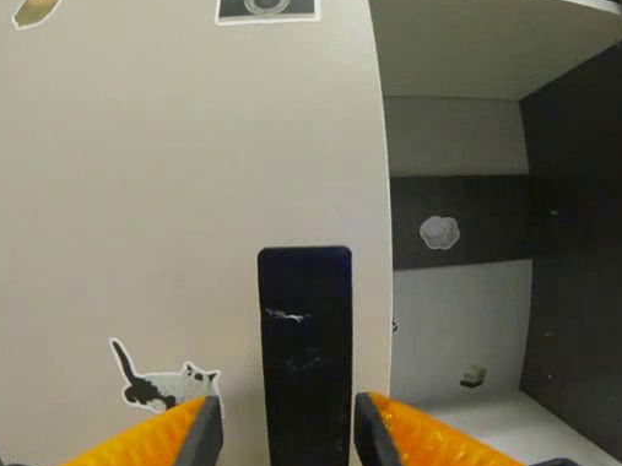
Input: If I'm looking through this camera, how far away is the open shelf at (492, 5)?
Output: roughly 0.219 m
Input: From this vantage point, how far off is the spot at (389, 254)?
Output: roughly 0.159 m
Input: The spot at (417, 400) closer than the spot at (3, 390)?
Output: no
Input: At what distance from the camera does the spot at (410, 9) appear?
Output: roughly 0.236 m
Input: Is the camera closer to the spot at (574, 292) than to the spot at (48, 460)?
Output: no
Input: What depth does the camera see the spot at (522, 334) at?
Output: roughly 0.464 m
